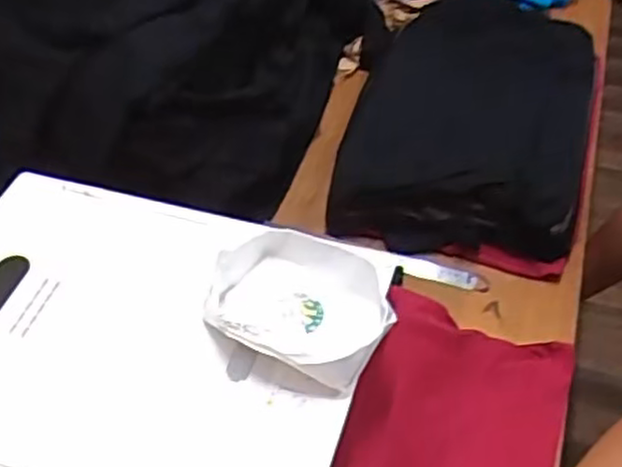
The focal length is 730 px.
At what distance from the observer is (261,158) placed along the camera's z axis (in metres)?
1.104

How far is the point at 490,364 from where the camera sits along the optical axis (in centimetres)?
92.5

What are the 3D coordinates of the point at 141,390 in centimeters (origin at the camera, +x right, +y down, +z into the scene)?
(-17.5, 16.2, 73.1)

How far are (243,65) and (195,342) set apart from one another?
1.909 feet

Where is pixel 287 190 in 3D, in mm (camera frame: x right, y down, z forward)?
(-39, -66, 1181)

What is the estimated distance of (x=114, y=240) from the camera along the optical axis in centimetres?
86.6

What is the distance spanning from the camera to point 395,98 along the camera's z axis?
131.7 cm

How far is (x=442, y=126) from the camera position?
130.0 cm

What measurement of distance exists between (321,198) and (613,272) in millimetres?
490

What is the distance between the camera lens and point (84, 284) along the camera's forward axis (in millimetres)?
820

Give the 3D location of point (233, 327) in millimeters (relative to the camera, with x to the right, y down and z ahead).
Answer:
(-82, 99, 753)

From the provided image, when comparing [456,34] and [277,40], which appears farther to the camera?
[456,34]

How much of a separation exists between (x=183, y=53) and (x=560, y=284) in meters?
0.632

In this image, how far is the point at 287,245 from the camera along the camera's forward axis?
82.1 cm

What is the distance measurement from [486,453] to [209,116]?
561 millimetres

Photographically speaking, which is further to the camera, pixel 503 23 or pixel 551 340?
pixel 503 23

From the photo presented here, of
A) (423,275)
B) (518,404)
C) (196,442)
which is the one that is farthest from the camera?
(423,275)

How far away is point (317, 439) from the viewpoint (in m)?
0.691

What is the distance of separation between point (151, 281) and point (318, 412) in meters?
0.252

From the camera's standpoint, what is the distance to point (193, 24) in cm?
106.9

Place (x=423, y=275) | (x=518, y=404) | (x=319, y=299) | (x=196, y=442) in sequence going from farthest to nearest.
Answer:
(x=423, y=275)
(x=518, y=404)
(x=319, y=299)
(x=196, y=442)

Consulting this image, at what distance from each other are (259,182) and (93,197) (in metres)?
0.305
